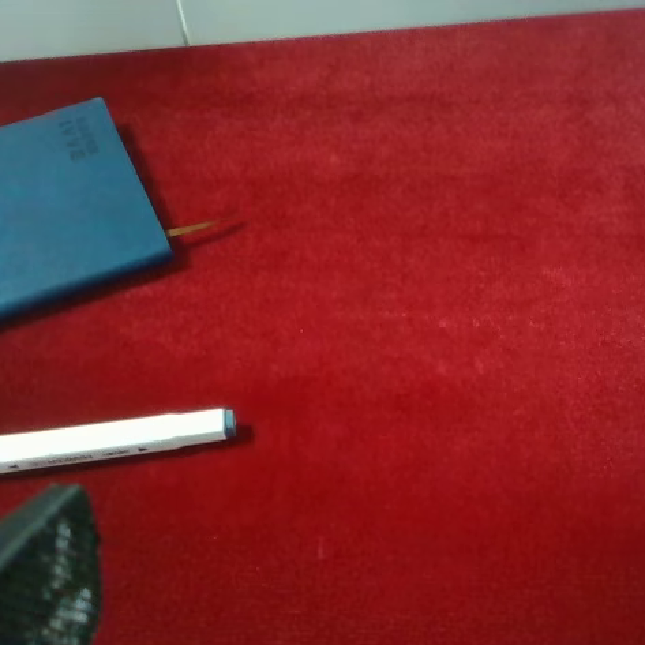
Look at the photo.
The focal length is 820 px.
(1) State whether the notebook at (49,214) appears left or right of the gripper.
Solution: Left
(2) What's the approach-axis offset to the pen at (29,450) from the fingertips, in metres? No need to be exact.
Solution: 0.25 metres
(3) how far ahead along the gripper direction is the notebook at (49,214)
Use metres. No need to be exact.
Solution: 0.40 metres
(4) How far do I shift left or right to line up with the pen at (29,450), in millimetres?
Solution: 173 millimetres left
